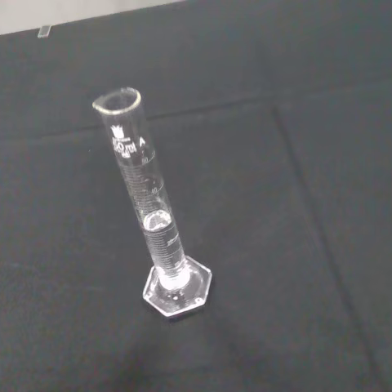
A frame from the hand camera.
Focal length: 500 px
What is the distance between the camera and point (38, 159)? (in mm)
609 mm
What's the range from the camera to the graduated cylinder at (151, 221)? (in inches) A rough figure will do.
14 in
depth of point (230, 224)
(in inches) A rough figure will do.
19 in
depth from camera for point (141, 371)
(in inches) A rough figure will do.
15 in
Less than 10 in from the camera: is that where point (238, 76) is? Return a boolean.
false
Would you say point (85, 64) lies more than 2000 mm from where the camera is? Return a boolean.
false
